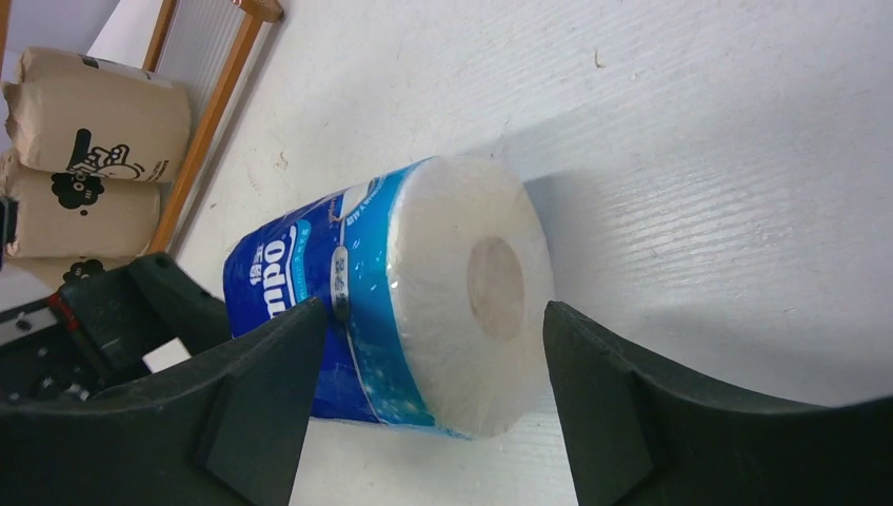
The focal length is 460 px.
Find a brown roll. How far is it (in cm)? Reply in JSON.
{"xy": [100, 120], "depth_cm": 37.4}
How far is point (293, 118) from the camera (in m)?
0.35
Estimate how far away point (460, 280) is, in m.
0.15
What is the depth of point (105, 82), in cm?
37.9
